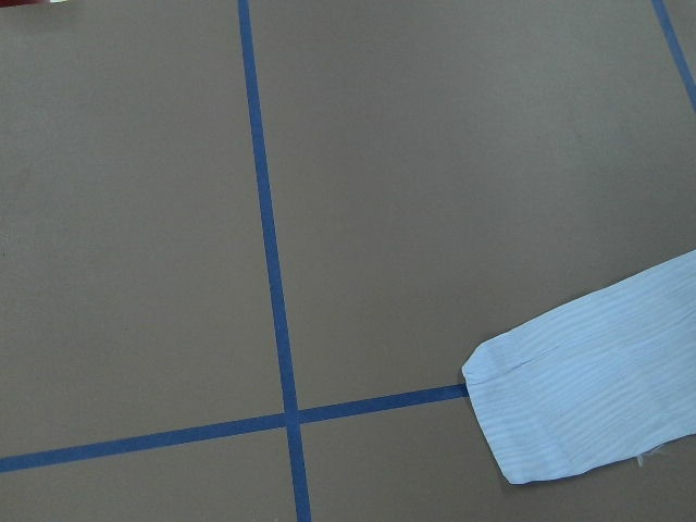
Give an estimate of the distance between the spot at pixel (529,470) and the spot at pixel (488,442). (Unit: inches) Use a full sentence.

From the spot at pixel (529,470) to the spot at pixel (488,442) it is 1.3 inches.

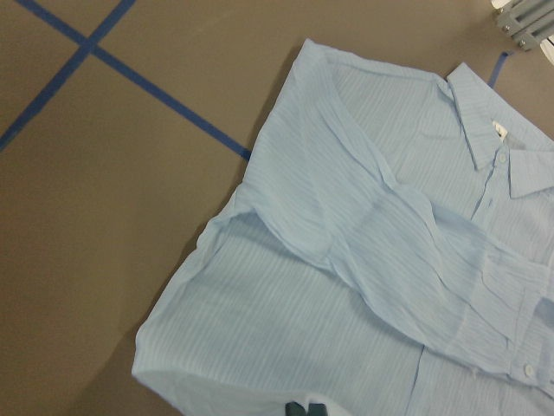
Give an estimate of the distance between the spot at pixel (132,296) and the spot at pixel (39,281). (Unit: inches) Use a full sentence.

From the spot at pixel (132,296) to the spot at pixel (39,281) it is 2.8 inches.

